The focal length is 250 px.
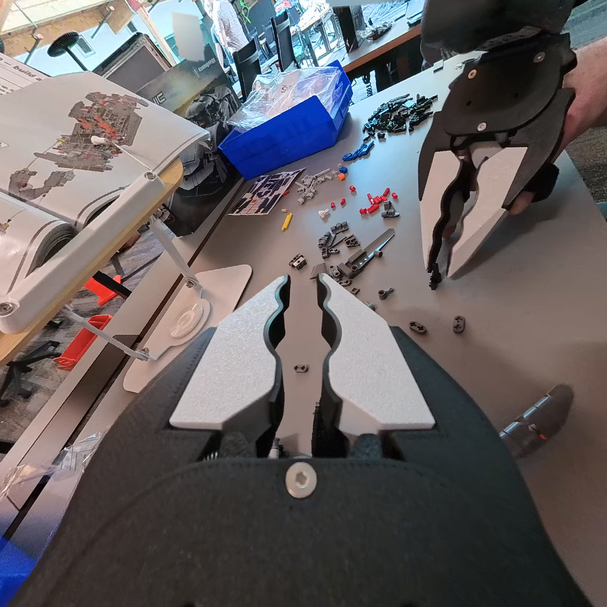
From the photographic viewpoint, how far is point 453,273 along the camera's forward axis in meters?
0.23

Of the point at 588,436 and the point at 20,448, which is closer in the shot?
the point at 588,436

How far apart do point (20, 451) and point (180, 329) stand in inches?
12.99

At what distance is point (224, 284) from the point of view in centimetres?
41.9

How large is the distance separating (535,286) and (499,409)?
10.6 cm

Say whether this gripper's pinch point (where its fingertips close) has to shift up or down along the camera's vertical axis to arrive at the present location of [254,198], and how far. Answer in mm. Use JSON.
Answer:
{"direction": "up", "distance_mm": 232}

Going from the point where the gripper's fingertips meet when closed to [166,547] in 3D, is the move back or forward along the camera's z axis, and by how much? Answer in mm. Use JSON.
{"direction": "back", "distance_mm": 111}

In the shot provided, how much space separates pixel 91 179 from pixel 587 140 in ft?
6.32

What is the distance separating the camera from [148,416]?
64 mm

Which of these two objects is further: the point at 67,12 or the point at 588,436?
the point at 67,12

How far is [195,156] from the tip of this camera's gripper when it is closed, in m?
0.64

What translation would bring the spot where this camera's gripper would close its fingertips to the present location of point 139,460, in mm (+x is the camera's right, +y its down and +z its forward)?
(-36, 50, -96)

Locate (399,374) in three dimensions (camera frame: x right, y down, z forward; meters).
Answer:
(0.028, 0.021, 0.076)

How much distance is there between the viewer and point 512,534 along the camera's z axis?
45mm

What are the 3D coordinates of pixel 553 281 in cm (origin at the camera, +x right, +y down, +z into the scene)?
(19.7, -1.7, 20.0)

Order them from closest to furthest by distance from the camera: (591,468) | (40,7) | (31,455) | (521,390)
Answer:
1. (591,468)
2. (521,390)
3. (31,455)
4. (40,7)

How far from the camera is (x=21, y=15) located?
13.168 ft

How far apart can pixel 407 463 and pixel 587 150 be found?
6.033 ft

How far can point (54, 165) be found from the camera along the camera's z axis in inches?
10.64

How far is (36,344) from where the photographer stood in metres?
3.11

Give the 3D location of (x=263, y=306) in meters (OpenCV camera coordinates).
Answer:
(-0.016, 0.001, 0.106)

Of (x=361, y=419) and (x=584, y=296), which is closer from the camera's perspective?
(x=361, y=419)

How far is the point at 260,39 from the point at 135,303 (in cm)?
621.2

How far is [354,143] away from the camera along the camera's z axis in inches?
20.66

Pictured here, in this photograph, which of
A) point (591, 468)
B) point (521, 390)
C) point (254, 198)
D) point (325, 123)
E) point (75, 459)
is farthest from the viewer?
point (254, 198)

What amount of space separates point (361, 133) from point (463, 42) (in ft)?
1.45

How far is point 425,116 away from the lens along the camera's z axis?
17.60 inches
